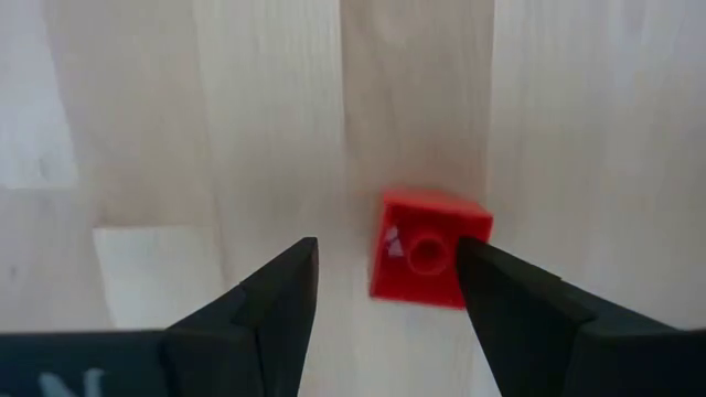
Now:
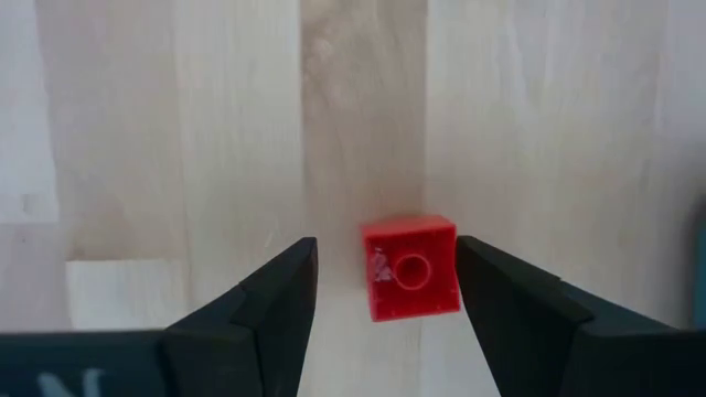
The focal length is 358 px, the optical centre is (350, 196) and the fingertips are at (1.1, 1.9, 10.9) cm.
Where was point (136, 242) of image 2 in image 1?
[161, 207]
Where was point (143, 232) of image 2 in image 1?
[169, 197]
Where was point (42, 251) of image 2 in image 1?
[67, 218]
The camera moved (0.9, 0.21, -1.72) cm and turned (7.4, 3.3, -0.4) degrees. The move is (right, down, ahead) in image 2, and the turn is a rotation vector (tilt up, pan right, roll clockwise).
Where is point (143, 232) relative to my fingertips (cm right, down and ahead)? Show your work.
In image 1: (169, 197)
Lens distortion: small
Without the rotation = (169, 197) rotated by (-7.4, -3.3, 0.4) degrees = (140, 243)
Parallax in y = 243 - 232 = 11 px
Pixels from centre = 243 - 196 = 47 px
Depth = (focal length · move down - pixels from centre · move ahead) / parallax = (358 · 0.21 - 47 · (-1.72)) / 11 = (75.18 - (-80.84)) / 11 = 156.02 / 11 = 14.2 cm
Right of the camera = (x - centre x) · depth / focal length = (143 - 350) · 14.2 / 358 = -8.2 cm
Down from the camera = (y - centre y) · depth / focal length = (232 - 196) · 14.2 / 358 = 1.4 cm
From the fingertips = (right, down, depth) - fingertips = (-8.2, 1.4, 14.2) - (1.1, 1.9, 10.9) = (-9.3, -0.5, 3.3) cm
Between the fingers? no
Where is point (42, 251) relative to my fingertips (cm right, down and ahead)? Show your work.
In image 1: (67, 218)
Lens distortion: small
Without the rotation = (67, 218) rotated by (-7.4, -3.3, 0.4) degrees = (26, 265)
Parallax in x = 26 - 42 = -16 px
Pixels from centre = 26 - 350 = -324 px
Depth = (focal length · move right - pixels from centre · move ahead) / parallax = (358 · 0.9 - (-324) · (-1.72)) / (-16) = (322.2 - 557.28) / (-16) = -235.08 / (-16) = 14.7 cm
Right of the camera ≈ -12.8 cm
Down from the camera ≈ 2.3 cm
From the fingertips = (right, down, depth) - fingertips = (-12.8, 2.3, 14.7) - (1.1, 1.9, 10.9) = (-13.9, 0.4, 3.8) cm
Between the fingers? no
